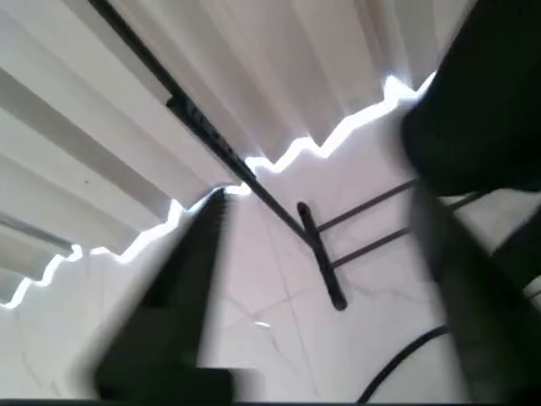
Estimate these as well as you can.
Q: is point [337, 361] nearer to camera compared to point [355, 74]
A: Yes
Q: Estimate how far from the lens point [353, 299] is.
A: Looks like 106.8 cm.
Q: Determine whether point [118, 181] is located at a distance greater than 300 cm from the camera.
A: No
Q: Work out how far point [337, 361] is from point [355, 74].
A: Around 88.4 cm.
Q: Guess how far point [72, 77] is from the lens.
A: 100.4 cm.
Q: What's the depth to point [43, 47]?
A: I'd say 92.7 cm.
Q: please estimate depth for point [56, 387]
A: Depth: 136.0 cm.
